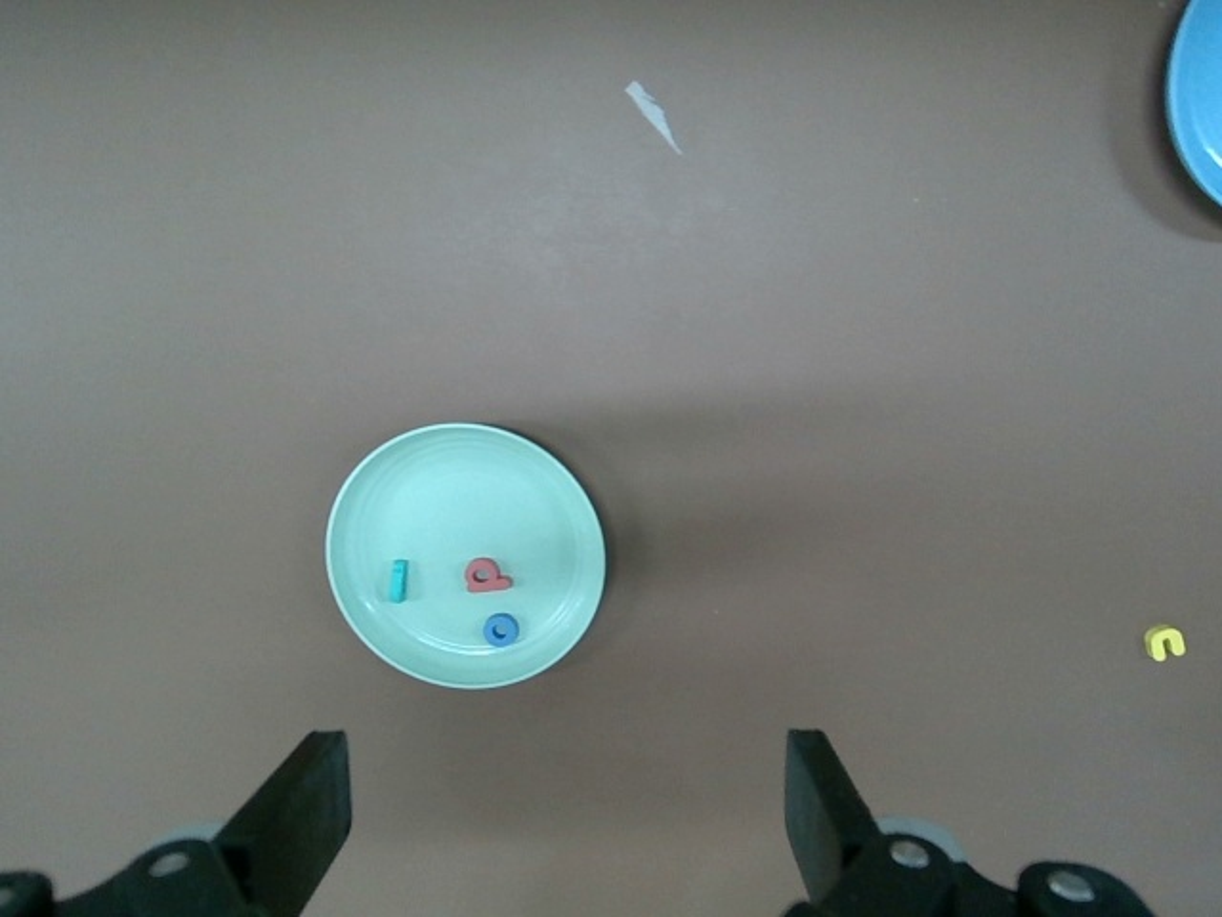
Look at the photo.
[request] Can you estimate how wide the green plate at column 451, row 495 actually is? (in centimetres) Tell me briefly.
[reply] Around 19.7 centimetres, I'd say.
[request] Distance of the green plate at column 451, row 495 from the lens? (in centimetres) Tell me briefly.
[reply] 53.6 centimetres from the camera.
